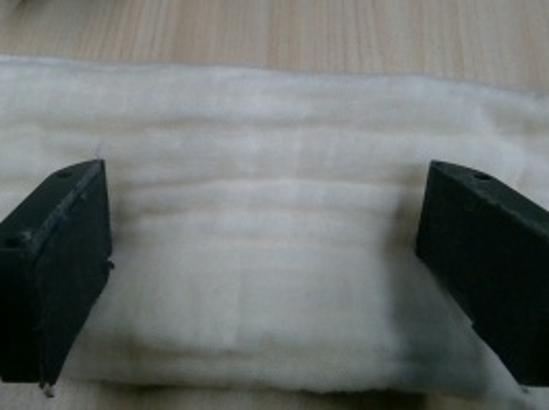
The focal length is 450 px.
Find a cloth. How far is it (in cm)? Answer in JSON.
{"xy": [272, 290], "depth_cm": 10.5}
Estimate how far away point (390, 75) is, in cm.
13.0
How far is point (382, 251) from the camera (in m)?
0.110
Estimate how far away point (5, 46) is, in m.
0.134
